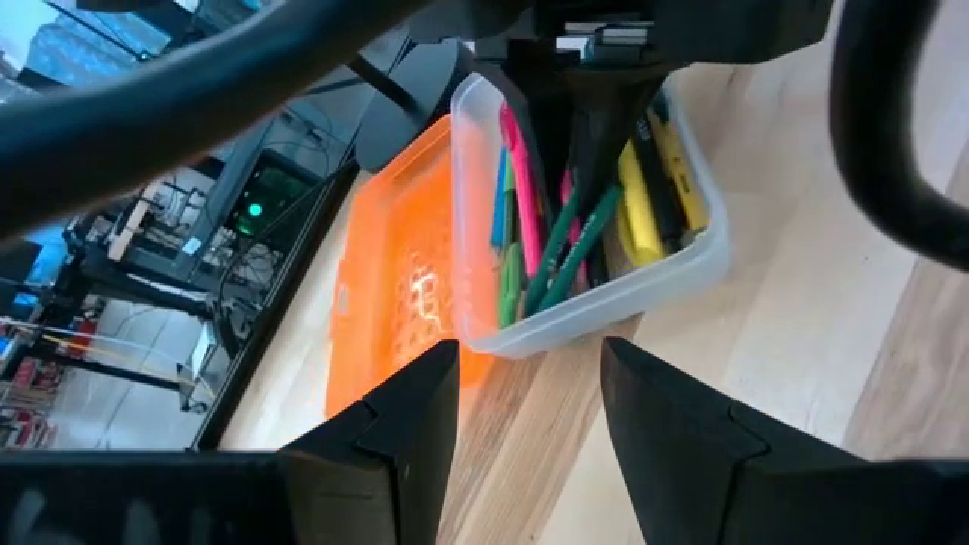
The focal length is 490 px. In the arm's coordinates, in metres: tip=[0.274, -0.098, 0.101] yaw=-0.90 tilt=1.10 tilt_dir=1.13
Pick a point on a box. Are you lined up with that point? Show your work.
Box: pixel (606, 303)
Spot straight below the gripper: (722, 455)
Gap right in the picture ≈ -0.021 m
Gap up in the picture ≈ 0.060 m
Picture right, in the arm's axes = (cos(yaw), sin(yaw)) = (cos(-0.90), sin(-0.90)) = (0.622, -0.783)
Picture up, in the arm's axes = (-sin(yaw), cos(yaw)) = (0.783, 0.622)
Move = gap right × picture right + gap up × picture up = -0.021 × (0.622, -0.783) + 0.060 × (0.783, 0.622) = (0.034, 0.054) m
New position = tip + move = (0.274, -0.098) + (0.034, 0.054) = (0.308, -0.044) m
Distance to move = √(0.034² + 0.054²) = 0.064 m
Lined up (within 0.02 m)? 0.064 ≥ 0.02, so no
